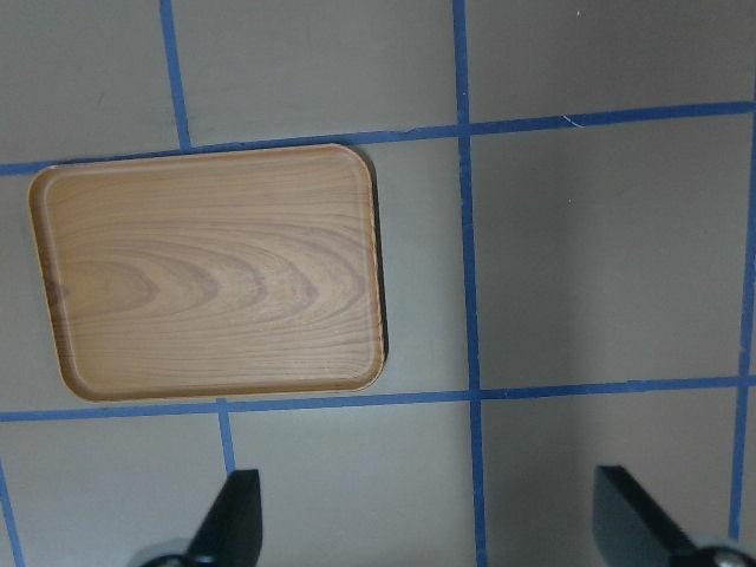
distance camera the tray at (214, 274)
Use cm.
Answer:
50.5 cm
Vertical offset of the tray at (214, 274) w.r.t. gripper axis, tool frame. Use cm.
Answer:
up 2.8 cm
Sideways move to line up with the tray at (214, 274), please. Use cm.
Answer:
left 16.9 cm
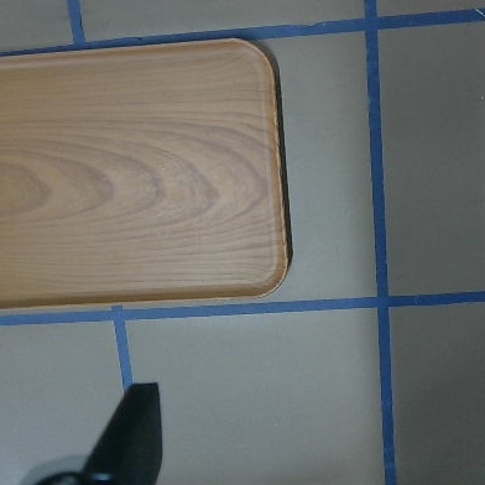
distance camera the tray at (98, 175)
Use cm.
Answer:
50.5 cm
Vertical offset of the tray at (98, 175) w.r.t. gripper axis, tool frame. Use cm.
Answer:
up 3.1 cm
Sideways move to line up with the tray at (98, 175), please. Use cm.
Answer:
left 18.1 cm
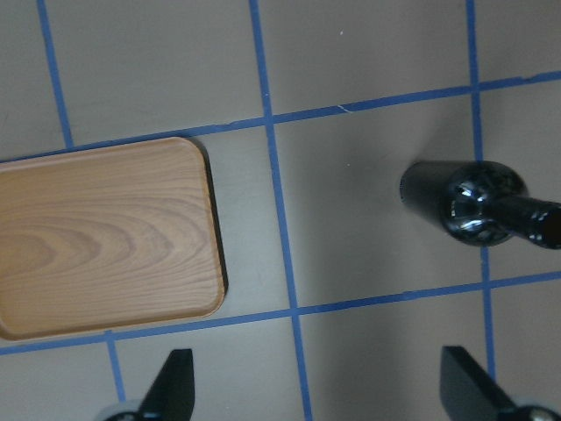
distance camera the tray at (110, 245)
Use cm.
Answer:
51.2 cm
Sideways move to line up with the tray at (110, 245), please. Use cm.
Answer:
left 23.3 cm
